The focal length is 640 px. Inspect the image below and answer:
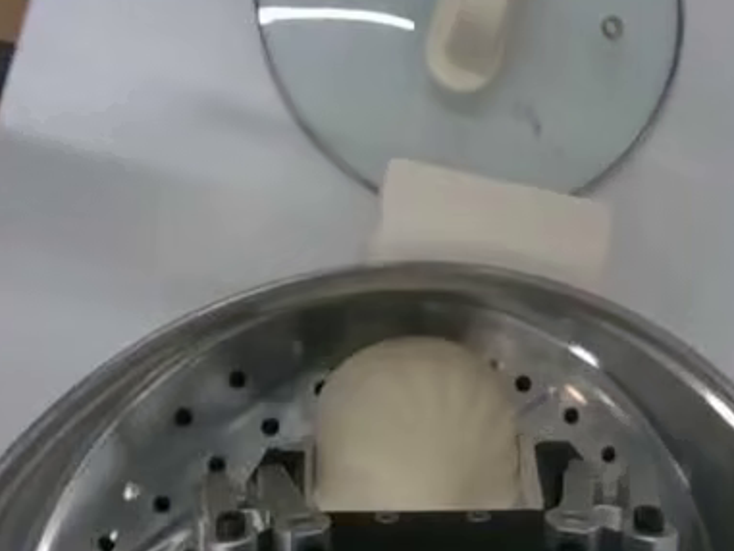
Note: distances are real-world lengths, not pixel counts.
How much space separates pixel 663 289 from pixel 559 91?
0.142 m

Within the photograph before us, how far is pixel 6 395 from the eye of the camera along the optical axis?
0.376 metres

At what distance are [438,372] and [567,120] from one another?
0.237m

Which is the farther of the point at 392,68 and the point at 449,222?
the point at 392,68

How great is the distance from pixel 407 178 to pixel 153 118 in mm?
250

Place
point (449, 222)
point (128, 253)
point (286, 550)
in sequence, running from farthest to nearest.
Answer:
point (128, 253), point (449, 222), point (286, 550)

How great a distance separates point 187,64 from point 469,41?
0.172m

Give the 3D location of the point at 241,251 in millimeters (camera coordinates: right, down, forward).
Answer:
(-75, -14, 390)

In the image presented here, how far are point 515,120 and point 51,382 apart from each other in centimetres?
32.2

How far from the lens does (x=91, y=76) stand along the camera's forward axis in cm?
39.8

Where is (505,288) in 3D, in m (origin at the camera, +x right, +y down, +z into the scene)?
(0.043, 0.004, 0.197)

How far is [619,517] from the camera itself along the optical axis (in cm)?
15.6

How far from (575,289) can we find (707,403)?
0.180ft

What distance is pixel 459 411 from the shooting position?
0.231 meters

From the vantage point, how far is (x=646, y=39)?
412 mm

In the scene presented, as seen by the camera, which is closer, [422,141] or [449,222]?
[449,222]

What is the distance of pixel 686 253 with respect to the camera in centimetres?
39.9

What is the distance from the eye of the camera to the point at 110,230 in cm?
38.8

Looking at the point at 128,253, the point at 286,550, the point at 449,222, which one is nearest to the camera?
the point at 286,550

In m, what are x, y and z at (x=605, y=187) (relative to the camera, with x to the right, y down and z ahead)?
(0.152, -0.055, 0.402)

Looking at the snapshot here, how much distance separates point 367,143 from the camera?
1.310 ft

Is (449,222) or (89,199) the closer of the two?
(449,222)

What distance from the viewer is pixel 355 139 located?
0.399 m
